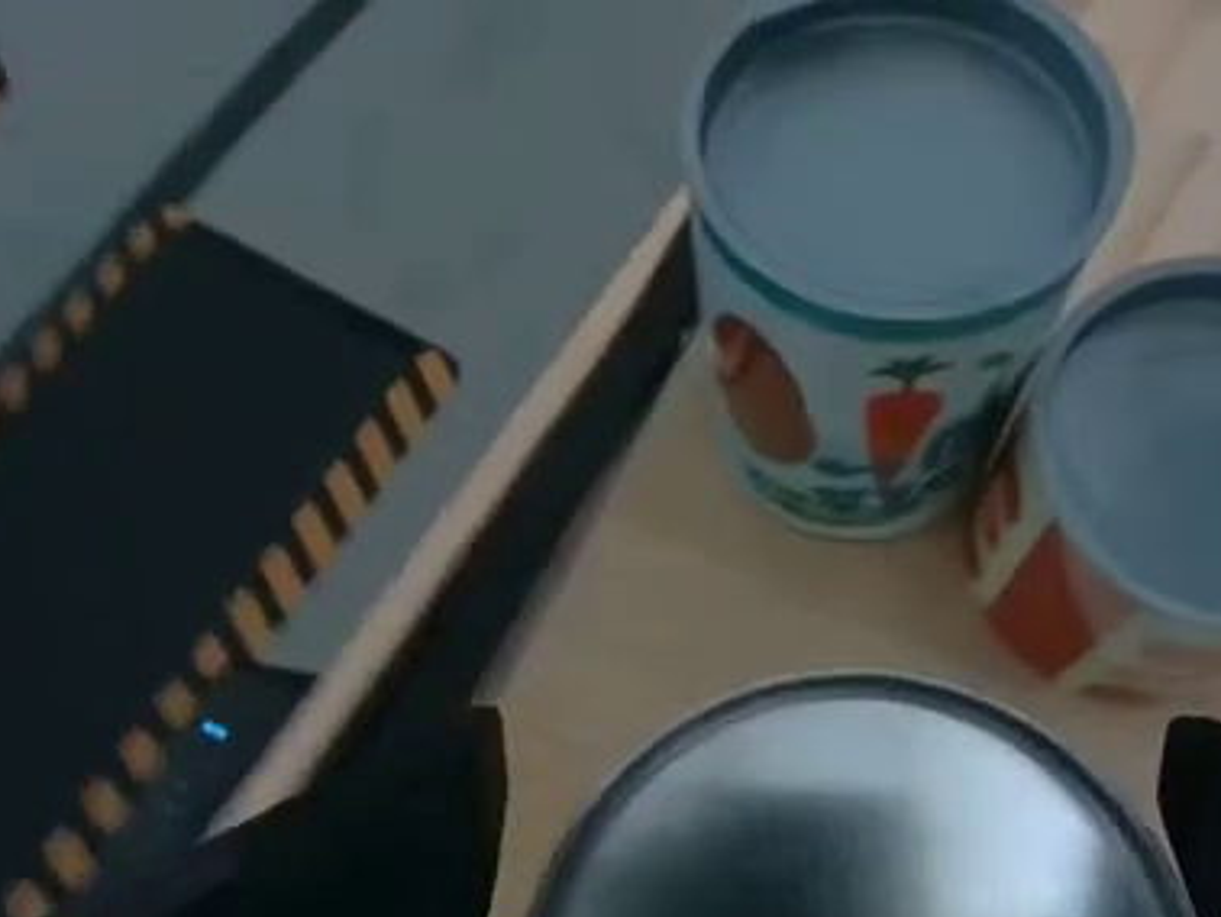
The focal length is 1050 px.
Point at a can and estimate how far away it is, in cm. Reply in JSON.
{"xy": [902, 124], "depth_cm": 16.1}
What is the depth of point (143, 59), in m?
1.583
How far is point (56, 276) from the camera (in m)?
1.440
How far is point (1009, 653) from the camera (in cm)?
21.3
